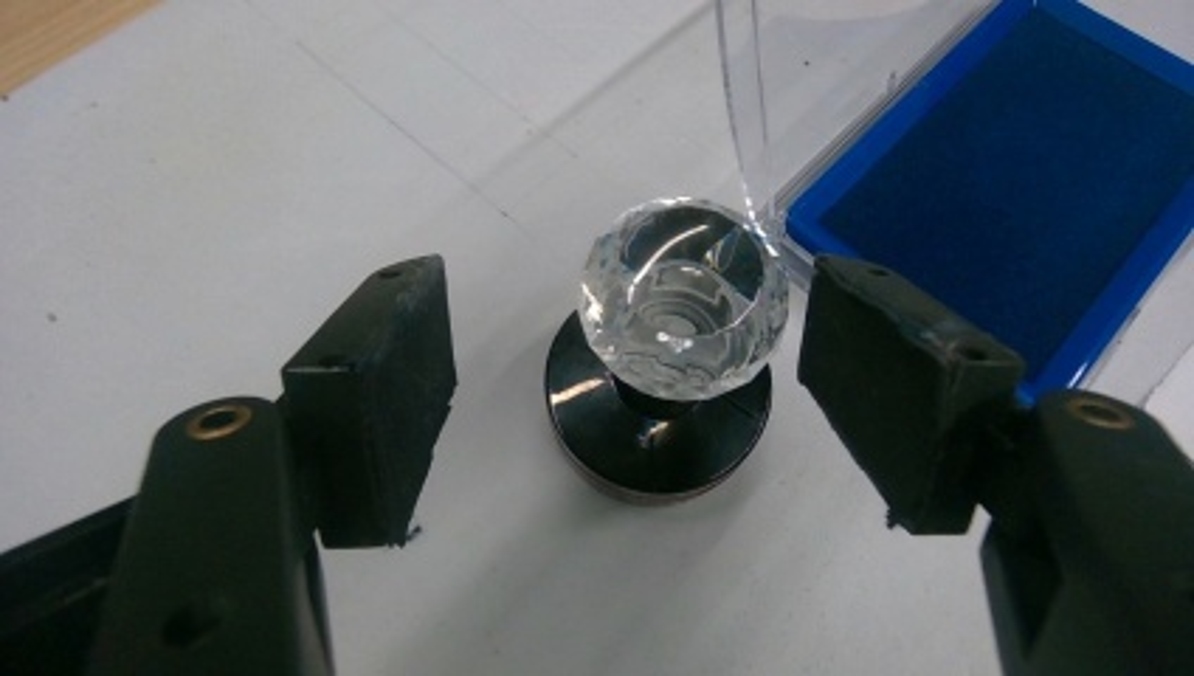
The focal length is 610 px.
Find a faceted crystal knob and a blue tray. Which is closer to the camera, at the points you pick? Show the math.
Faceted crystal knob: pixel (682, 283), depth ≈ 9.8 cm
Blue tray: pixel (1009, 190), depth ≈ 17.1 cm
Comparison: 9.8 < 17.1
Closer to the camera: faceted crystal knob
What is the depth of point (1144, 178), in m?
0.172
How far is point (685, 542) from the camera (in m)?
0.149
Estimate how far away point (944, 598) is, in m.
0.145
